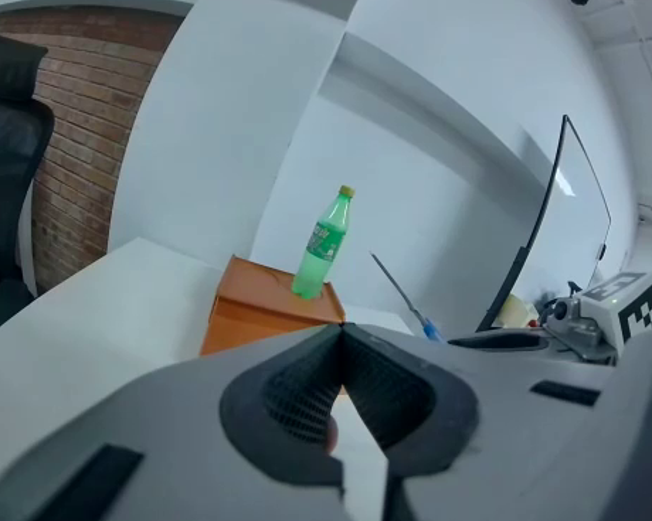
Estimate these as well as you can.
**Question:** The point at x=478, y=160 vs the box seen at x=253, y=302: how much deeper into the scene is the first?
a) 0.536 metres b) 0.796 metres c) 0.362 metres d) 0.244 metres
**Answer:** c)

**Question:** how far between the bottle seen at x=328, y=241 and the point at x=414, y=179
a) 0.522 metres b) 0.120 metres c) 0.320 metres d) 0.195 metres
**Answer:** a)

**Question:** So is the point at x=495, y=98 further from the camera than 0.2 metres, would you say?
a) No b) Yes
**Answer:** b)

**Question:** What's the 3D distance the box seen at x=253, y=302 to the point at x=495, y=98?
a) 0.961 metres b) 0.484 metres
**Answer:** a)

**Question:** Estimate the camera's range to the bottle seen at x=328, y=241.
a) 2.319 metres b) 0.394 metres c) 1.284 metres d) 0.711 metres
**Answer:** b)

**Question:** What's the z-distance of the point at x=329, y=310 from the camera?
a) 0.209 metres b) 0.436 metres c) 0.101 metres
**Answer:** b)

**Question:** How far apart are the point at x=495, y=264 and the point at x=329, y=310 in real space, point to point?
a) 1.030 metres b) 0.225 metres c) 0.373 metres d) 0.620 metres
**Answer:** a)

